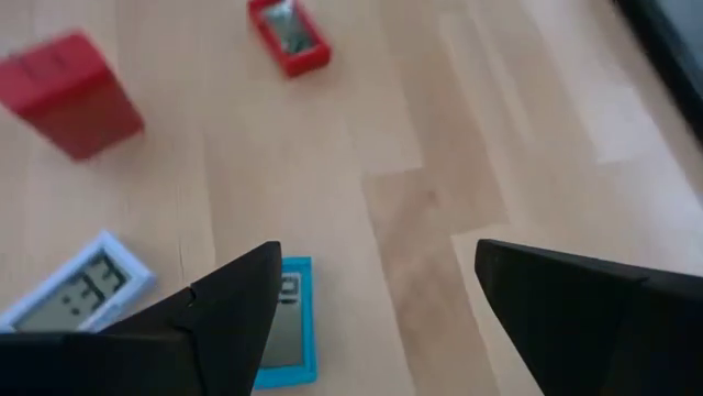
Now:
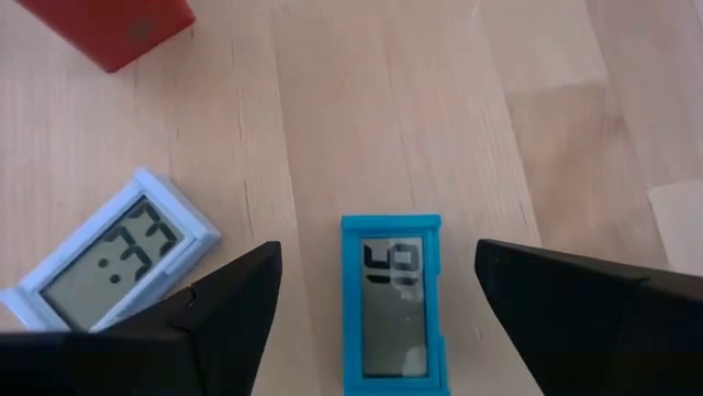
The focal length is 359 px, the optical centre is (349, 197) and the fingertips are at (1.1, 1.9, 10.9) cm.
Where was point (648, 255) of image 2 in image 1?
[452, 279]
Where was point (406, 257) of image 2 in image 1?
[290, 286]
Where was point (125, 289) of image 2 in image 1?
[83, 318]
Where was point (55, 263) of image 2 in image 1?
[27, 303]
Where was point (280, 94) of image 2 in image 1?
[207, 177]
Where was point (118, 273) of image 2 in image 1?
[77, 307]
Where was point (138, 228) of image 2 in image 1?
[97, 273]
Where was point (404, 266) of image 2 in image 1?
[288, 291]
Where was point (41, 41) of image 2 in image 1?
[25, 141]
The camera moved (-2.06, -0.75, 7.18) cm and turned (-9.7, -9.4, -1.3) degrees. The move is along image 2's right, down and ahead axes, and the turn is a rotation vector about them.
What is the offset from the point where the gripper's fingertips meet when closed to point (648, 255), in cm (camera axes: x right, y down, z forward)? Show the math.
Same point in image 1: (452, 279)
Lens distortion: small
Corrected for the turn = (452, 279) rotated by (9.7, 9.4, 1.3) degrees = (515, 223)
Shift in x = 515 - 648 = -133 px
Pixels from centre = 515 - 349 = 166 px
Depth = (focal length * move right - pixels from centre * move ahead) / shift = (359 * (-2.06) - 166 * 7.18) / (-133) = (-739.54 - 1191.88) / (-133) = -1931.42 / (-133) = 14.5 cm
Right of the camera = (x - centre x) * depth / focal length = (648 - 349) * 14.5 / 359 = 12.1 cm
Down from the camera = (y - centre y) * depth / focal length = (255 - 197) * 14.5 / 359 = 2.3 cm
From the fingertips = (right, down, depth) - fingertips = (12.1, 2.3, 14.5) - (1.1, 1.9, 10.9) = (11.0, 0.4, 3.6) cm
If I closed now, would that point be between the fingertips? no
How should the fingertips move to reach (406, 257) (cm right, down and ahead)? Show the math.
Same point in image 1: (290, 286)
Lens distortion: small
Corrected for the turn = (290, 286) rotated by (9.7, 9.4, 1.3) degrees = (349, 222)
Shift in x = 349 - 406 = -57 px
Pixels from centre = 349 - 349 = 0 px
Depth = (focal length * move right - pixels from centre * move ahead) / shift = (359 * (-2.06) - 0 * 7.18) / (-57) = (-739.54 - 0) / (-57) = -739.54 / (-57) = 13.0 cm
Right of the camera = (x - centre x) * depth / focal length = (406 - 349) * 13.0 / 359 = 2.1 cm
Down from the camera = (y - centre y) * depth / focal length = (257 - 197) * 13.0 / 359 = 2.2 cm
From the fingertips = (right, down, depth) - fingertips = (2.1, 2.2, 13.0) - (1.1, 1.9, 10.9) = (1.0, 0.3, 2.1) cm
If I closed now, would that point be between the fingertips? no
